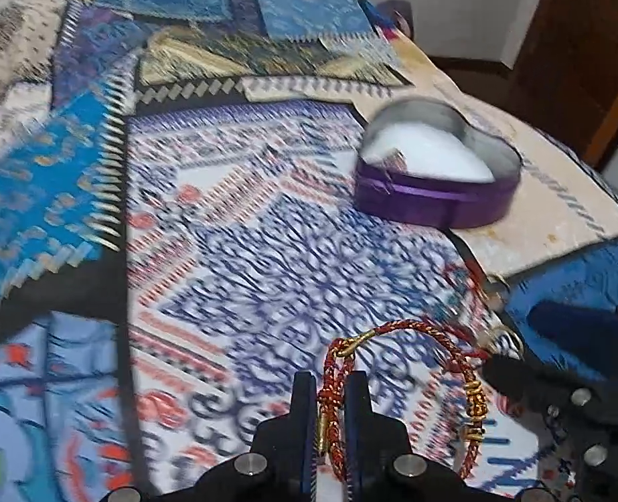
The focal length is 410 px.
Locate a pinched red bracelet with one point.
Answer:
(402, 385)

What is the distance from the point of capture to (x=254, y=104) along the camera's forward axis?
288 millimetres

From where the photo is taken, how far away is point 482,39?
1.827 m

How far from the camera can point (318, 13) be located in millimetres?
648

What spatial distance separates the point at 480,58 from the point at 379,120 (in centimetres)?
213.4

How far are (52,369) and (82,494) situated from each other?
0.147 ft

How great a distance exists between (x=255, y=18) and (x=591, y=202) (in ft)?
1.994

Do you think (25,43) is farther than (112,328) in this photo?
Yes

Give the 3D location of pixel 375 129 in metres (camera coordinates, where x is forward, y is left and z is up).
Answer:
(0.248, -0.041, 0.077)

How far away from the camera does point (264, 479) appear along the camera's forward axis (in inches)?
2.82

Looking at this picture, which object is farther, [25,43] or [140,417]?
[25,43]

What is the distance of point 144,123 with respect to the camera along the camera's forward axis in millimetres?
260

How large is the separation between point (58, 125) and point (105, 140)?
0.141ft

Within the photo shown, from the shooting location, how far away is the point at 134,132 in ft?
0.832

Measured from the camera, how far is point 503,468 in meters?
0.127

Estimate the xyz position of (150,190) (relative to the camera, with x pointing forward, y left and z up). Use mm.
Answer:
(217, 89, 35)

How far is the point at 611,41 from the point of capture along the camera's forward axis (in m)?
1.272
